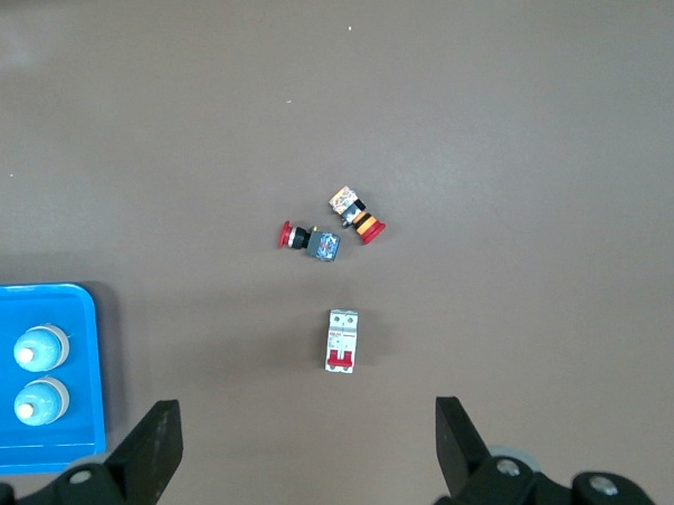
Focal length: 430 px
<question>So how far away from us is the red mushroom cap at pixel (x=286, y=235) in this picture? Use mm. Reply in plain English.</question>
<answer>The red mushroom cap at pixel (x=286, y=235) lies at roughly 569 mm from the camera.</answer>
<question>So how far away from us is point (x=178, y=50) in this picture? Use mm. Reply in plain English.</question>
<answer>Point (x=178, y=50) lies at roughly 582 mm from the camera.</answer>
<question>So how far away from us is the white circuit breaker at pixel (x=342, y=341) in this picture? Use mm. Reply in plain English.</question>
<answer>The white circuit breaker at pixel (x=342, y=341) lies at roughly 540 mm from the camera.</answer>
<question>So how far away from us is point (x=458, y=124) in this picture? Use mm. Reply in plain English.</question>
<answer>Point (x=458, y=124) lies at roughly 579 mm from the camera.</answer>
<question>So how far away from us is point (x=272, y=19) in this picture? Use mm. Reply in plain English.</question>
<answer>Point (x=272, y=19) lies at roughly 576 mm from the camera.</answer>
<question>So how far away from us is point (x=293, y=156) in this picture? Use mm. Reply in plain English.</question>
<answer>Point (x=293, y=156) lies at roughly 588 mm from the camera.</answer>
